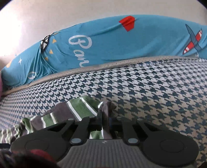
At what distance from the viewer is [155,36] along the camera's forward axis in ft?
0.869

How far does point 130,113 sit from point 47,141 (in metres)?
0.148

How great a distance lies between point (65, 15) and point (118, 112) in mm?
439

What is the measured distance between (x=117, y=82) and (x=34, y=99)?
28.8cm

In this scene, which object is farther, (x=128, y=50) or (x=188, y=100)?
(x=128, y=50)

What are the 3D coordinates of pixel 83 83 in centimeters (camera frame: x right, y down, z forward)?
(-6.2, -1.7, 26.8)

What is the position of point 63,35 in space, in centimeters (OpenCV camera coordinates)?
(-15.5, -20.2, 29.7)

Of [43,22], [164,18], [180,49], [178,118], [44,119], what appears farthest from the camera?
[43,22]

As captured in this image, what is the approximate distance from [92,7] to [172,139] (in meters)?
0.448

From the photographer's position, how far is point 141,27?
0.260 metres

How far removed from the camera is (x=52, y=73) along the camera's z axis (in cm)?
35.6

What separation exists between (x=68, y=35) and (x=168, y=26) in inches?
14.68

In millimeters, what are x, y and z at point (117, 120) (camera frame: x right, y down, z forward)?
(12, 31, 93)

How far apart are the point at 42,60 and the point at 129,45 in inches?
13.59

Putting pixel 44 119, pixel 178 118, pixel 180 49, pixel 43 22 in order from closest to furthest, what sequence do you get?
pixel 178 118, pixel 44 119, pixel 180 49, pixel 43 22

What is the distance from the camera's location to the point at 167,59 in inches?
10.83

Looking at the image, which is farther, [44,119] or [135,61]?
[135,61]

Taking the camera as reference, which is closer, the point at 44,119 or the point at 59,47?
the point at 44,119

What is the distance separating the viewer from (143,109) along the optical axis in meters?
0.168

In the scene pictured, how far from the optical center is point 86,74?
306 mm

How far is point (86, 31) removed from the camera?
28.1 centimetres

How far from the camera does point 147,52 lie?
288mm

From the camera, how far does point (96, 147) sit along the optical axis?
0.050 metres
